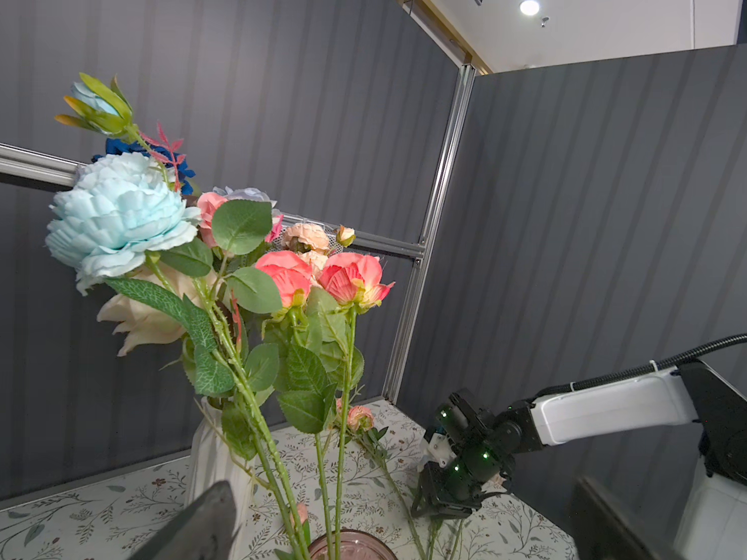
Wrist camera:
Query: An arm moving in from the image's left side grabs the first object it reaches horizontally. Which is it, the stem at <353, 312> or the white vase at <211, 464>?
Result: The white vase
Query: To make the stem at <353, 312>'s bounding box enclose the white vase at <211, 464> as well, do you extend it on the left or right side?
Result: Left
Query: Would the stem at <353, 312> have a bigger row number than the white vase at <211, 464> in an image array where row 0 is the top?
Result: No
